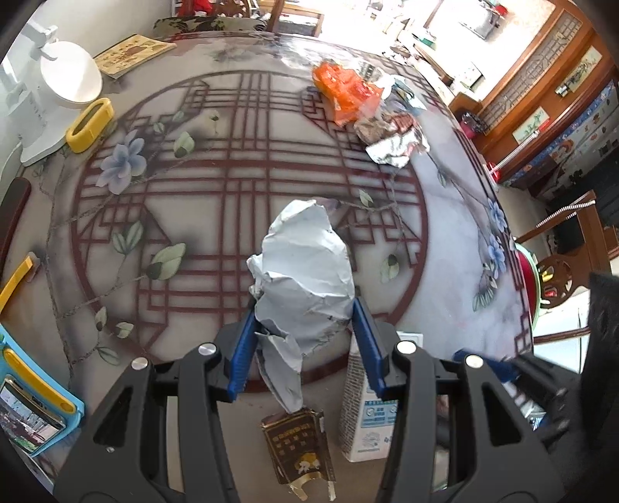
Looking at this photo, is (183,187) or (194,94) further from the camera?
(194,94)

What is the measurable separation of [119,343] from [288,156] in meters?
0.256

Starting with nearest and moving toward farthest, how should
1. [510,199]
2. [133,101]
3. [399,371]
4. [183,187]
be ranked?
[399,371] < [183,187] < [133,101] < [510,199]

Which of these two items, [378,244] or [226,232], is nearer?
[226,232]

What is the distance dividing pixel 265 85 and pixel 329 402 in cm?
40.7

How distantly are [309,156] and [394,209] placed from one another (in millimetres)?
116

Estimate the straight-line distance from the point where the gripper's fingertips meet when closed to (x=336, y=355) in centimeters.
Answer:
8.8

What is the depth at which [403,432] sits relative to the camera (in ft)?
0.139

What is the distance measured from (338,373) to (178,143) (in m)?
0.291

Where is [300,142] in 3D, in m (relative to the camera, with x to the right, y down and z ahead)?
(-0.008, -0.121, 0.268)

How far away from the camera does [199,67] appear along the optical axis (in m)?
0.295

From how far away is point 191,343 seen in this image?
0.163 meters

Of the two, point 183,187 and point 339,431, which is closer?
point 339,431

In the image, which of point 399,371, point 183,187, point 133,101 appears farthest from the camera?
point 133,101

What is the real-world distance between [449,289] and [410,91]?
37.6 cm

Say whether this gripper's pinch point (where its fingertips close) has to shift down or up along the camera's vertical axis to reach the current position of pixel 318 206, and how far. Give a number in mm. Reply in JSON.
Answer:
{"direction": "up", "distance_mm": 52}

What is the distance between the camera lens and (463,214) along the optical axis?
298 millimetres

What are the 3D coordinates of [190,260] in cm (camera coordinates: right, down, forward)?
(-10.2, 1.6, 18.8)

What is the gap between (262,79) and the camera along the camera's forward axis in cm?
30.7

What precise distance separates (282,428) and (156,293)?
15.0 centimetres

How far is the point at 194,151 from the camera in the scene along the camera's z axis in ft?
0.751

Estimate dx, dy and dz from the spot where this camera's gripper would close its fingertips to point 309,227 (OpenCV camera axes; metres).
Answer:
(0.001, -0.042, -0.019)

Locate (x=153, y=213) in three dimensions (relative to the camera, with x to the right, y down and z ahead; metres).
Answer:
(-0.148, -0.028, 0.194)

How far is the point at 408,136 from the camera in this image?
0.241 meters

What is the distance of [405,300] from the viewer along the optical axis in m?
0.223

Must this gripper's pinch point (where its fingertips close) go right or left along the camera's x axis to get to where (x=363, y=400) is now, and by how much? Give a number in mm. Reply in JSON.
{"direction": "right", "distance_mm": 39}

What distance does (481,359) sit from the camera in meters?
0.062
